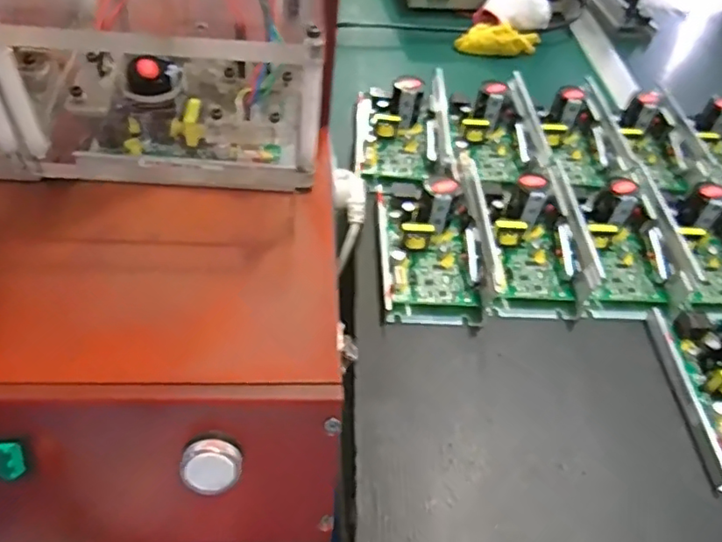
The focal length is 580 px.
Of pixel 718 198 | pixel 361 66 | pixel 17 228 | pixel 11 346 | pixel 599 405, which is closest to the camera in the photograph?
pixel 11 346

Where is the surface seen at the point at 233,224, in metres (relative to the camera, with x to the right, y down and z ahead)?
(-0.077, -0.028, 0.354)

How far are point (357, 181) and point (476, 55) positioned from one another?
447mm

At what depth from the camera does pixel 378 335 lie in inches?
16.35

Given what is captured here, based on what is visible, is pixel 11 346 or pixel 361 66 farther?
pixel 361 66

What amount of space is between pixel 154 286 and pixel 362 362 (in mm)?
150

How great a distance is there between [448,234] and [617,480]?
0.207 metres

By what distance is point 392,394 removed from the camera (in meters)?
0.387

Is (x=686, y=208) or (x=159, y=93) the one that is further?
(x=686, y=208)

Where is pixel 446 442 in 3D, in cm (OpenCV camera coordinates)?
(5.4, 10.9, 37.2)

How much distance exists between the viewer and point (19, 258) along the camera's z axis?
31.7cm

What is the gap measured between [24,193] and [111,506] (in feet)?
0.618

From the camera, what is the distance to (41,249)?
32.2cm

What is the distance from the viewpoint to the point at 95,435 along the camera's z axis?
285mm

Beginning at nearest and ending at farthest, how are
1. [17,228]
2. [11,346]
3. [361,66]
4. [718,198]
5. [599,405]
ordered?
[11,346], [17,228], [599,405], [718,198], [361,66]

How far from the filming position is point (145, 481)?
30.4 centimetres

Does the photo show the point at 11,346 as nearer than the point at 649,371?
Yes

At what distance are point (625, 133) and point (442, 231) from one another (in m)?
0.219

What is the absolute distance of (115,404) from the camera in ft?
0.906

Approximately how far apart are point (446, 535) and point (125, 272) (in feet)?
0.769

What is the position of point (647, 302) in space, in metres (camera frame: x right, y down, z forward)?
(0.218, 0.024, 0.445)

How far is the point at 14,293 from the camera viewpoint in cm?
30.4

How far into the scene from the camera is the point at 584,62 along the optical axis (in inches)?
33.57
